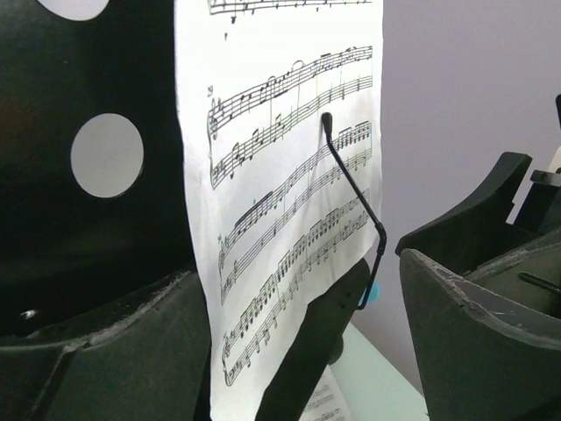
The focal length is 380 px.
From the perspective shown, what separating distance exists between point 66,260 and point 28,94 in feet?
0.13

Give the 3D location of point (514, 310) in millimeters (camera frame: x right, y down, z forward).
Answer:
(53, 23, 80)

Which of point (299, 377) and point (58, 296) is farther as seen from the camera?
point (299, 377)

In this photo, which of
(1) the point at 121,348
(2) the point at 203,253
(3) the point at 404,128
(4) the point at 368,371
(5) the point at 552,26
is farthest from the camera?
(4) the point at 368,371

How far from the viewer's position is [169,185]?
123 mm

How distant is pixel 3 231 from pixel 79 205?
0.02 metres

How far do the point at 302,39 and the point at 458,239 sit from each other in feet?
0.57

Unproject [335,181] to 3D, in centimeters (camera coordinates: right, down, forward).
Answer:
(3.8, -1.9, 25.4)

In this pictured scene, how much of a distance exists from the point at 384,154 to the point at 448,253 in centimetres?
50.6

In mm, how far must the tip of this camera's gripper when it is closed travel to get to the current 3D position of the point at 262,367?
83

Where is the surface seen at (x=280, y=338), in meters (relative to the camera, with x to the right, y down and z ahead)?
(0.000, 0.075, 0.219)

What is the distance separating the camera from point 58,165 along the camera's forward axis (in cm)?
8.9

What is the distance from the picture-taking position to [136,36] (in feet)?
0.32

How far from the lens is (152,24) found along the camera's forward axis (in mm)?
100

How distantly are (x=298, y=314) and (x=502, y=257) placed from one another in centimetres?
12.7

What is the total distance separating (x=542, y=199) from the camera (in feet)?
0.83

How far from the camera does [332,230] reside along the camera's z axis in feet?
0.89

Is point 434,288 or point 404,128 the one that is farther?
point 404,128

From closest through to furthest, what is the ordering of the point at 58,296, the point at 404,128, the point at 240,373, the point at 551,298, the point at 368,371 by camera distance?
1. the point at 58,296
2. the point at 240,373
3. the point at 551,298
4. the point at 404,128
5. the point at 368,371

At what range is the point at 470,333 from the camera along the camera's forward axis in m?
0.08

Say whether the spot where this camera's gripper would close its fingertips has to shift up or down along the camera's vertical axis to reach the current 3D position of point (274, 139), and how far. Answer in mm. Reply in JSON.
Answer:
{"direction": "up", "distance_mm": 50}

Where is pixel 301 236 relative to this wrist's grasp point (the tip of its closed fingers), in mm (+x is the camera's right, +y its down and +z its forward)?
(3, -3, 80)

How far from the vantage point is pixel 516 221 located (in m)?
0.26

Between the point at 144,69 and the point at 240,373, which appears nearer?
the point at 144,69

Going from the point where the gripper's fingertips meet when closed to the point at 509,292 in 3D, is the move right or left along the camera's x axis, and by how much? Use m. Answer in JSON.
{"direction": "right", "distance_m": 0.112}

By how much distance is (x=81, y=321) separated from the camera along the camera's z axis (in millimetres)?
83

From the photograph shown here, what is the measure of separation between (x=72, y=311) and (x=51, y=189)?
0.03 metres
